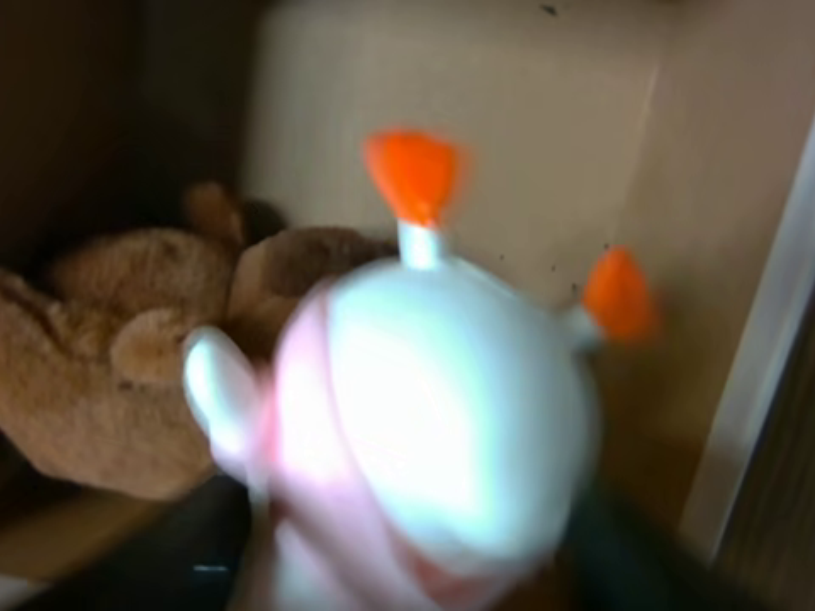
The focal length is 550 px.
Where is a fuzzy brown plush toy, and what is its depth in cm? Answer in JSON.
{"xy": [61, 353], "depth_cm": 12.2}
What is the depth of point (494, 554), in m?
0.084
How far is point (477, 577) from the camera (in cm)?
8.5
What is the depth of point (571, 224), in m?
0.202
